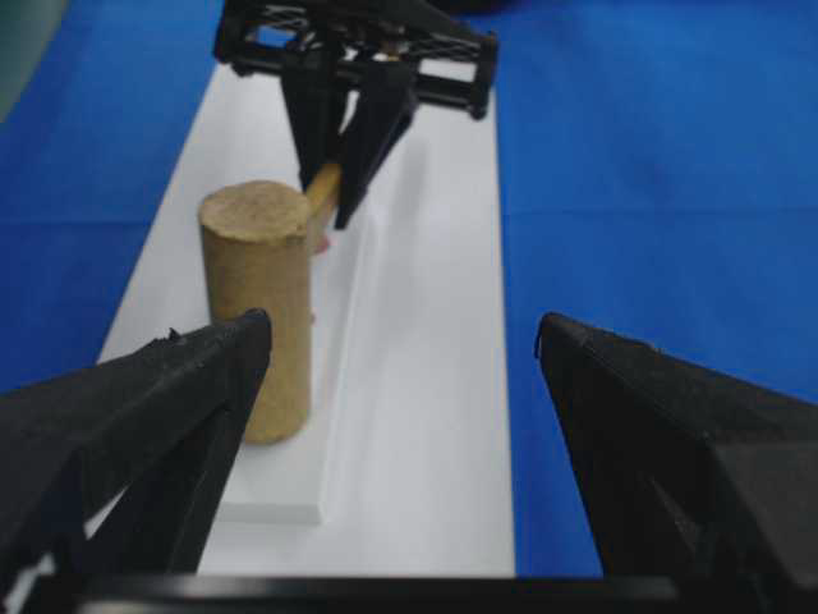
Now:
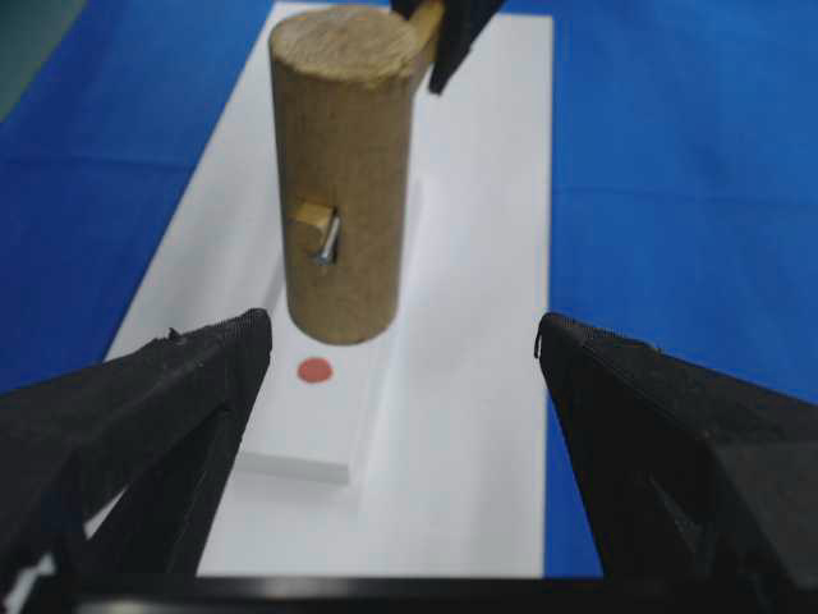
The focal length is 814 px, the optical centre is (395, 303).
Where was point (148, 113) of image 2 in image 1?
[103, 173]
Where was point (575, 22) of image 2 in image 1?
[513, 50]
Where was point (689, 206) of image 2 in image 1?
[634, 221]
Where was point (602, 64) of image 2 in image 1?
[542, 89]
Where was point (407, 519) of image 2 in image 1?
[379, 553]
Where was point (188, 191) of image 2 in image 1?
[146, 247]
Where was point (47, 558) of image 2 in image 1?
on the gripper
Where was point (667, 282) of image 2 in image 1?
[618, 296]
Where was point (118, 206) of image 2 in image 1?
[77, 268]
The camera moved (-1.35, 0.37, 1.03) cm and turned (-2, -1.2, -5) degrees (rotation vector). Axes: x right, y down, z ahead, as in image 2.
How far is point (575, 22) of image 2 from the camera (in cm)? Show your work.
Match in image 1: (513, 50)
Lens distortion: small
With the camera's turn undone = (513, 50) rotated by (2, 1.2, 5) degrees = (555, 30)
Shift in x = 555 - 575 = -20 px
Pixels from centre = 555 - 395 = 160 px
Depth = (focal length * move right - pixels from centre * move ahead) / shift = (814 * (-1.35) - 160 * 1.03) / (-20) = (-1098.9 - 164.8) / (-20) = -1263.7 / (-20) = 63.2 cm
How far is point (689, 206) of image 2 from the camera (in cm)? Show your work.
Match in image 1: (634, 221)
Lens distortion: small
With the camera's turn undone = (634, 221) rotated by (2, 1.2, 5) degrees = (661, 214)
Shift in x = 661 - 689 = -28 px
Pixels from centre = 661 - 395 = 266 px
Depth = (focal length * move right - pixels from centre * move ahead) / shift = (814 * (-1.35) - 266 * 1.03) / (-28) = (-1098.9 - 273.98) / (-28) = -1372.88 / (-28) = 49.0 cm
